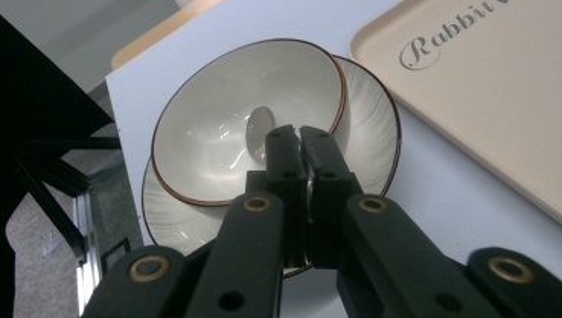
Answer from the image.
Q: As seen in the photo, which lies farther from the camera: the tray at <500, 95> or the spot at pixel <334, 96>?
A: The tray at <500, 95>.
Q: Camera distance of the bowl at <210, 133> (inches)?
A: 8.8 in.
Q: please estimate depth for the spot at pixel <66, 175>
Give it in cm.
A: 129.2 cm.
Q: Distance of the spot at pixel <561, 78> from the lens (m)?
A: 0.207 m.
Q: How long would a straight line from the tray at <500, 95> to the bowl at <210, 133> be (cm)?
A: 19.0 cm.
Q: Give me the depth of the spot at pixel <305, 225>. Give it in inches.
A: 3.6 in.
